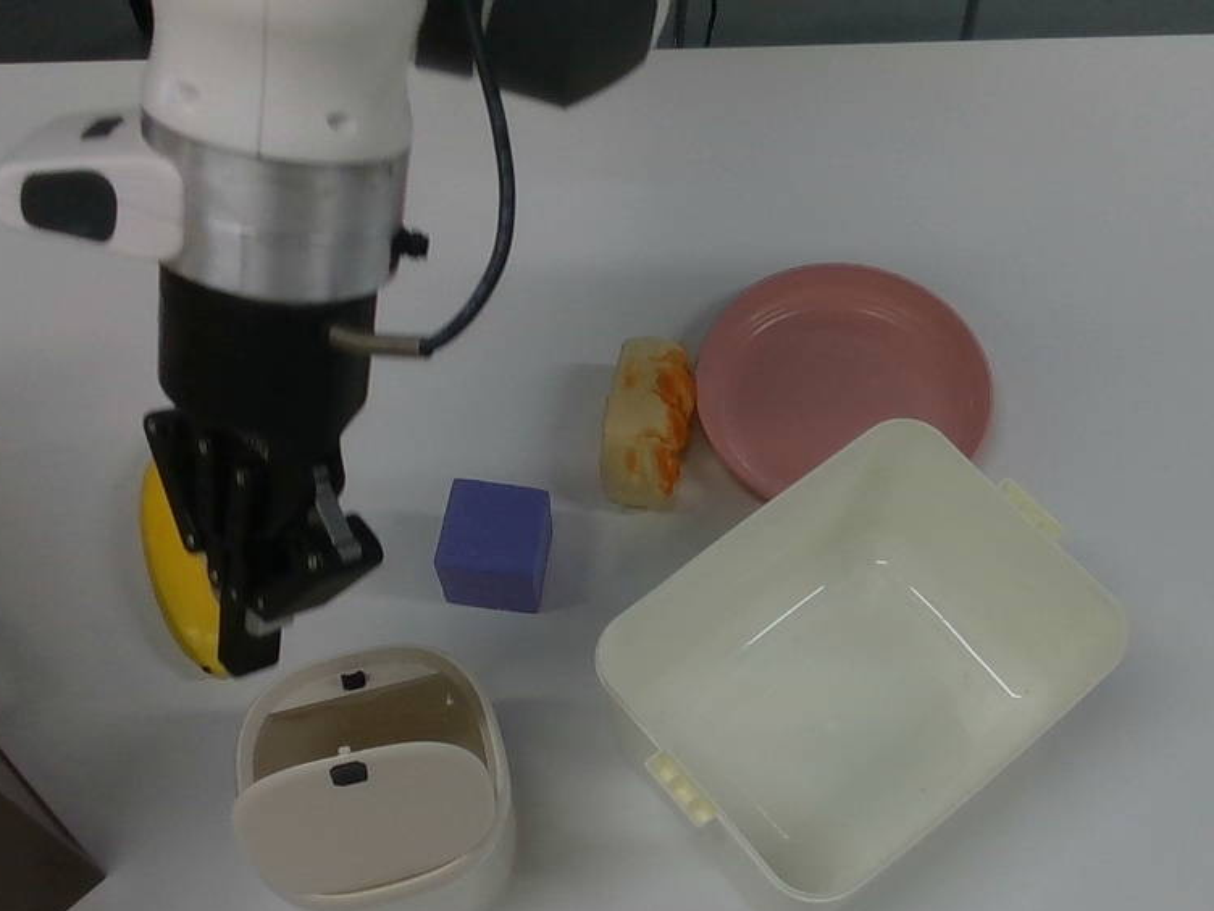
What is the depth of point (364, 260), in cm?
48.4
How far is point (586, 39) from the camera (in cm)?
51.5
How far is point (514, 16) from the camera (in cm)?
51.1
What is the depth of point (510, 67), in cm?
53.2
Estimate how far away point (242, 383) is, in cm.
49.5
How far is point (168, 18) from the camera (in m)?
0.441
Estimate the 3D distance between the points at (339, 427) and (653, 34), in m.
0.188
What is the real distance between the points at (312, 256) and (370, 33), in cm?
7.3
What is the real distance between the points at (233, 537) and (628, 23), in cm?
24.1
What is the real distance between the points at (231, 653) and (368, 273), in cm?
18.3
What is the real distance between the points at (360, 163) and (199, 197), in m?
0.052
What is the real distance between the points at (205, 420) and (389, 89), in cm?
13.2
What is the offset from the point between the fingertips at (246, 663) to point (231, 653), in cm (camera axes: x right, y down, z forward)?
-0.1, -0.5, -1.7
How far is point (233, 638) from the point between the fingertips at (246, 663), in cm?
2.4
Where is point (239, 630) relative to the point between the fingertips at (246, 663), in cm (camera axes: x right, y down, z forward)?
0.4, -1.4, -2.2
